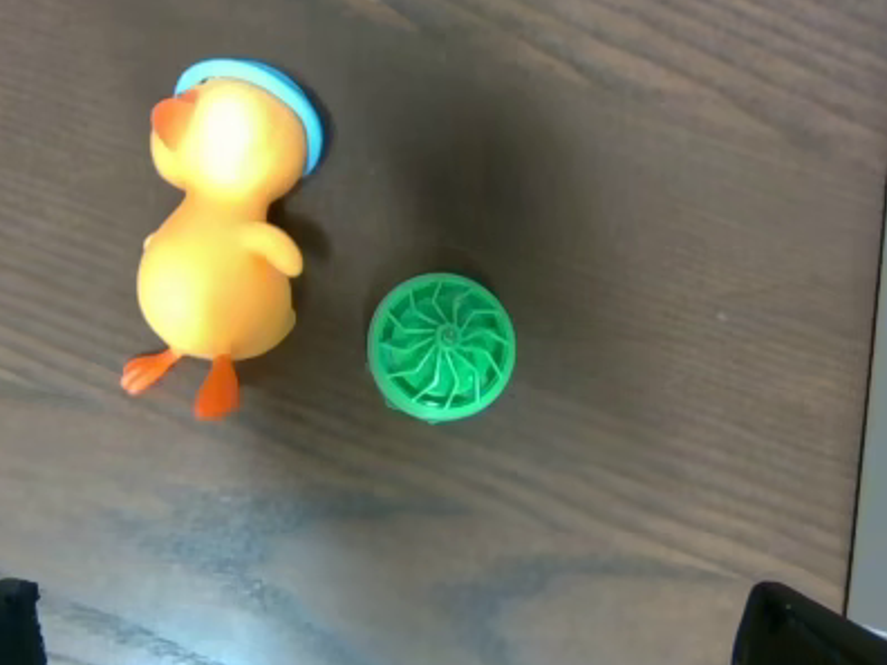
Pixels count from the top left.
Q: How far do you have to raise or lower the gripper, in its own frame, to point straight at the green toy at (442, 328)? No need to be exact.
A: 3 cm down.
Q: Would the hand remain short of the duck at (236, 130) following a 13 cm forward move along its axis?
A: Yes.
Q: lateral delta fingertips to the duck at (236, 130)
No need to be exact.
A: 5 cm to the left.
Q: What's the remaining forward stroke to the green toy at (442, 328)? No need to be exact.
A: 16 cm.
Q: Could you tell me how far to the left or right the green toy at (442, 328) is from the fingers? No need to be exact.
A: 2 cm to the right.
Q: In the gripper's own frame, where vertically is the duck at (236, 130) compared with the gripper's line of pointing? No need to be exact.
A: 4 cm up.
